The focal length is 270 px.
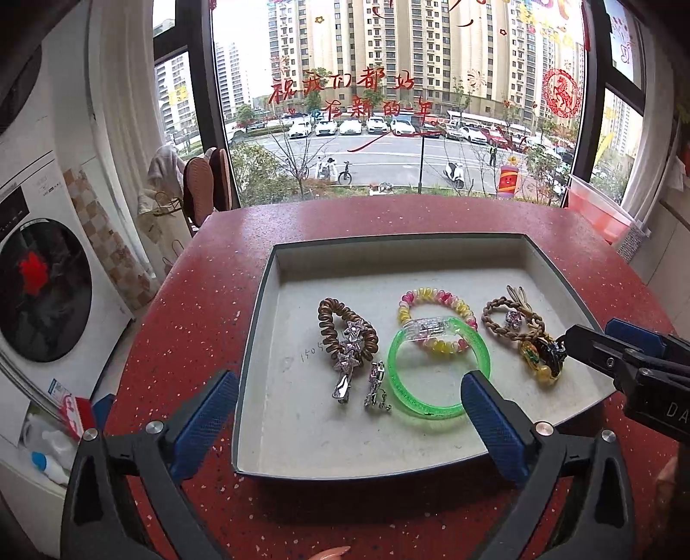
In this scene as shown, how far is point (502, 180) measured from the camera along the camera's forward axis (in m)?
0.990

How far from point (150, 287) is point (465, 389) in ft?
4.708

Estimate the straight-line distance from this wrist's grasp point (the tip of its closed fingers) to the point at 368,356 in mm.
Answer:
59

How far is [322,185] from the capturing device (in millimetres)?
1098

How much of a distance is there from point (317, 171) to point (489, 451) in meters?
1.149

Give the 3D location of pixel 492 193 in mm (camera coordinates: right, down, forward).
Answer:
(670, -471, 1046)

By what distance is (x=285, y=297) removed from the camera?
0.813 ft

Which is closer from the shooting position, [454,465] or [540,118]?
[454,465]

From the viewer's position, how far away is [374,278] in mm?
261

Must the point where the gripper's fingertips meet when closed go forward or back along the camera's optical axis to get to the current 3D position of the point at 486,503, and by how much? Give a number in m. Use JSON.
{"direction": "back", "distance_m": 0.020}

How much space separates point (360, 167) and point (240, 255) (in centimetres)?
88.6

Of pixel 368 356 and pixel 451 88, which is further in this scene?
pixel 451 88

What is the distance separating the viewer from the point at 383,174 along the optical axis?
1.041 m

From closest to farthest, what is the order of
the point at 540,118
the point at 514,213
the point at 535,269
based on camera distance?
the point at 535,269 → the point at 514,213 → the point at 540,118

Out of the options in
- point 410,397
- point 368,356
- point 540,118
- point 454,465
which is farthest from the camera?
point 540,118

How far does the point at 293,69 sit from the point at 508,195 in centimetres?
109.1

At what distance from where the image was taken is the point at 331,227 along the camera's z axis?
342 mm

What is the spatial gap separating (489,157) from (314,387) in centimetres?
118.6

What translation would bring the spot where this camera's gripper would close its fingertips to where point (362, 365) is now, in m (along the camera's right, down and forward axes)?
(0.011, 0.016, 0.057)

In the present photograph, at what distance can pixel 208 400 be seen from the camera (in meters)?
0.082

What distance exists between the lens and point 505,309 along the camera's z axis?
0.732 feet

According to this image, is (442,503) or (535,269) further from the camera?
(535,269)

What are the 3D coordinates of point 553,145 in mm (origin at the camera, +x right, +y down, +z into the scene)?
(961, -700, 817)

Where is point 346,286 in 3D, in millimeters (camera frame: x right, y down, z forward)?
(-1, -8, 255)

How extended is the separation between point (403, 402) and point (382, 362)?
1.24 inches

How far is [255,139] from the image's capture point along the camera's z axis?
36.86 inches

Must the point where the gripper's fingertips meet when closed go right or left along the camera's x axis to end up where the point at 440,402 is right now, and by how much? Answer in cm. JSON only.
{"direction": "right", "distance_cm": 6.4}
